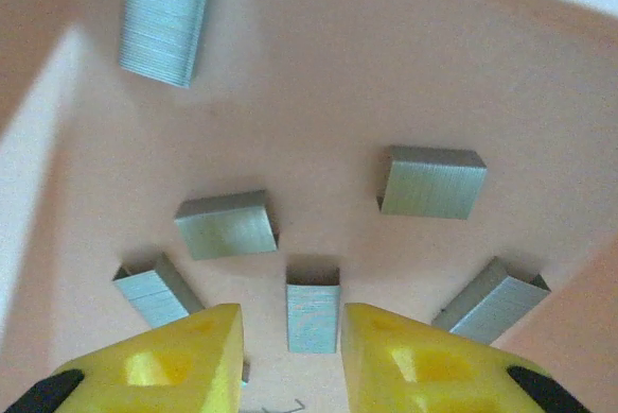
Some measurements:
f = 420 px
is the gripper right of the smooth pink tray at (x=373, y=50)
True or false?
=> false
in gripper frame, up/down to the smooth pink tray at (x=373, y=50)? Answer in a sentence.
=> It's 0.059 m up.
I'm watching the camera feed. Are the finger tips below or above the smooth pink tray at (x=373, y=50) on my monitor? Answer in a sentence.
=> The finger tips appear below the smooth pink tray at (x=373, y=50) in the photo.
